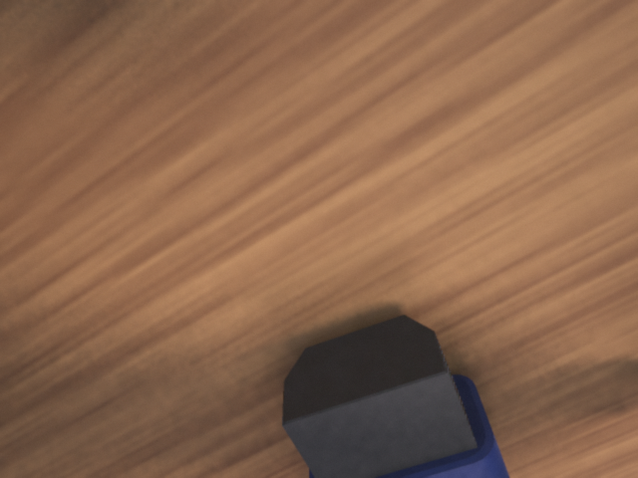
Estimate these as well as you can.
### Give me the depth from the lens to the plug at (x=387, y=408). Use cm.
Estimated at 7.6 centimeters.

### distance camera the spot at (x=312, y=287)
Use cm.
It's roughly 8.6 centimeters from the lens.

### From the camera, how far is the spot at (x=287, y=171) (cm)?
It's roughly 7.6 centimeters from the lens.

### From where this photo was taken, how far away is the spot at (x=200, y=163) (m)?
Approximately 0.075 meters.

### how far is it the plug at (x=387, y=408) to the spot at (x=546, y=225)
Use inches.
1.4 inches

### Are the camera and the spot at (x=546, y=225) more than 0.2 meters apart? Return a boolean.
False

